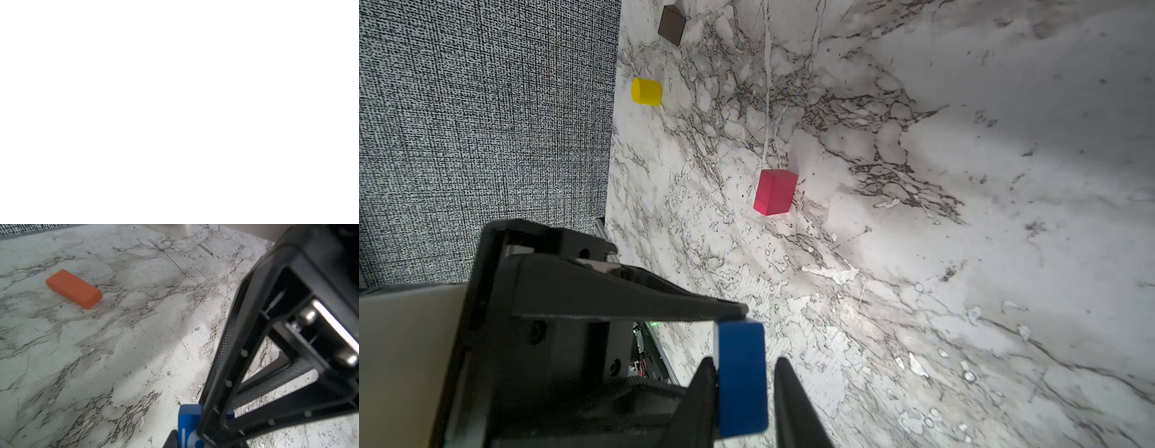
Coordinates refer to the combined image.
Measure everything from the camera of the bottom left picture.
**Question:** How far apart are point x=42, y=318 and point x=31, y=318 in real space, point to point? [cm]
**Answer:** ~1.2 cm

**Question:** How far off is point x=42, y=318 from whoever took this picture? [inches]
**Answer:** ~9.7 in

